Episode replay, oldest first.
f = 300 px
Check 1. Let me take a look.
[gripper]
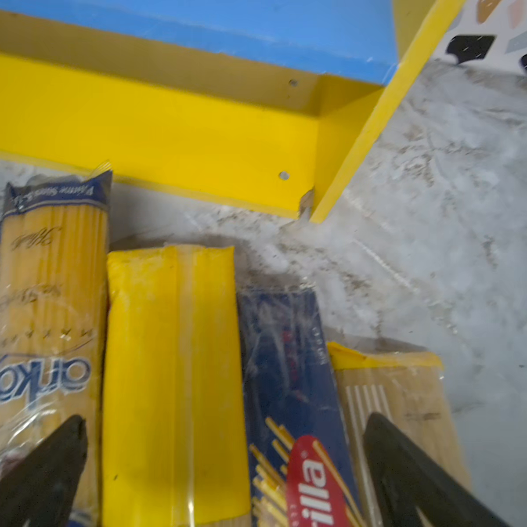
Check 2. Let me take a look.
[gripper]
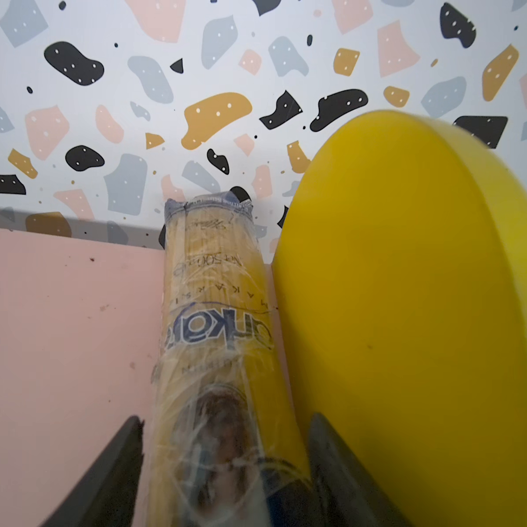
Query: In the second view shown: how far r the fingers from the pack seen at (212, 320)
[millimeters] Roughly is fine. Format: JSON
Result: {"value_mm": 56}
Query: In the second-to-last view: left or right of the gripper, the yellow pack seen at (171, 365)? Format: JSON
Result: {"value": "left"}
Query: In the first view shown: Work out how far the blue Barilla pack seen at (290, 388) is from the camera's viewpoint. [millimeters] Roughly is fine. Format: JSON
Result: {"value_mm": 181}
